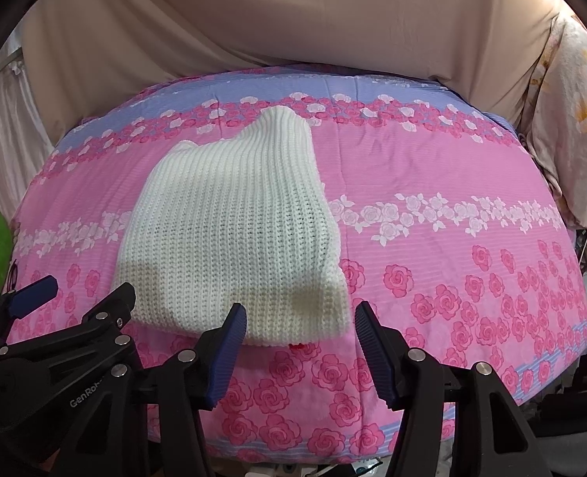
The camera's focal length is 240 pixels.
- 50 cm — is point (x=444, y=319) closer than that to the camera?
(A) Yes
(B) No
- A
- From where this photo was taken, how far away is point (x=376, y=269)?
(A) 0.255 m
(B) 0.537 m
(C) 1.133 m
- A
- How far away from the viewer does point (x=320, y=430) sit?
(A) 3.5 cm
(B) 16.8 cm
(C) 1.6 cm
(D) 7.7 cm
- B
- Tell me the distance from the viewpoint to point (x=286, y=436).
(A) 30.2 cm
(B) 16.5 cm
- B
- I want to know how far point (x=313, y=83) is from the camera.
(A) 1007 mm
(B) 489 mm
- B
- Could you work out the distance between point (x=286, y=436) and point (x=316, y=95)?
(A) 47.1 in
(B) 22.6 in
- B
